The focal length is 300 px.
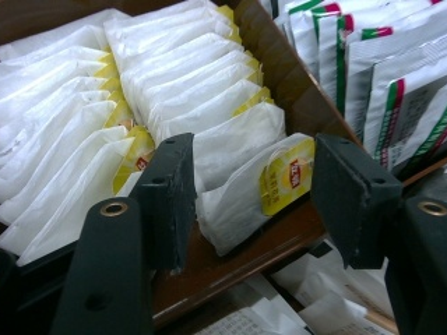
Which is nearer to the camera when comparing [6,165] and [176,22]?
[6,165]

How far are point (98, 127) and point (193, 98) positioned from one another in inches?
1.53

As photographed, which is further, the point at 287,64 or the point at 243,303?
the point at 287,64

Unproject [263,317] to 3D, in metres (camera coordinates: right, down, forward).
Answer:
(0.013, 0.049, 0.099)

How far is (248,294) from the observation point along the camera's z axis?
10.9 centimetres

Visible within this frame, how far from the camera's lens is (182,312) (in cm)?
9.5

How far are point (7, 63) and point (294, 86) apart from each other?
4.52 inches

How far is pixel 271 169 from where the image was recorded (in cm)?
12.1

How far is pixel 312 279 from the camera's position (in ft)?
0.35

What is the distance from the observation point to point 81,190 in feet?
0.36

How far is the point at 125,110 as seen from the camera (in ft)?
0.42

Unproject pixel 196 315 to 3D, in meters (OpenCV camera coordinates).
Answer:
(-0.009, 0.050, 0.102)

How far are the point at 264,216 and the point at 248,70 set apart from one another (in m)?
0.07

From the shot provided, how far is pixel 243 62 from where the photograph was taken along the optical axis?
0.453 feet

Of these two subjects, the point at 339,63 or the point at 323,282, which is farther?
the point at 339,63

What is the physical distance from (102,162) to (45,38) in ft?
0.20

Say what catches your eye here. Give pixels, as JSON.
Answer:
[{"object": "wooden divider", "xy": [266, 242]}]

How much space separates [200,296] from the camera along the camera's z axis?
97 mm
